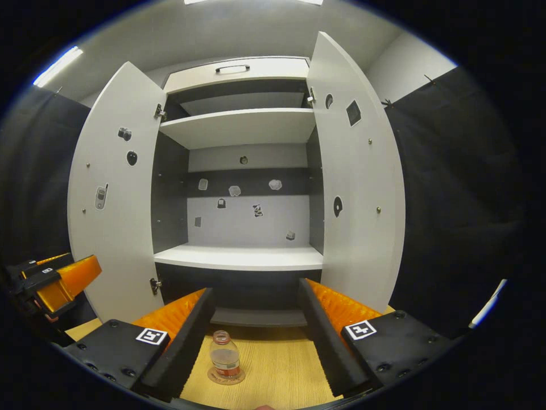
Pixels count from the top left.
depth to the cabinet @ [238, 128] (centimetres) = 54
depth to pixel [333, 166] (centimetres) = 38
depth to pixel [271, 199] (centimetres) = 76
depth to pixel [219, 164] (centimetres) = 76
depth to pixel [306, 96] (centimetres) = 52
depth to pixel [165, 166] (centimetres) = 52
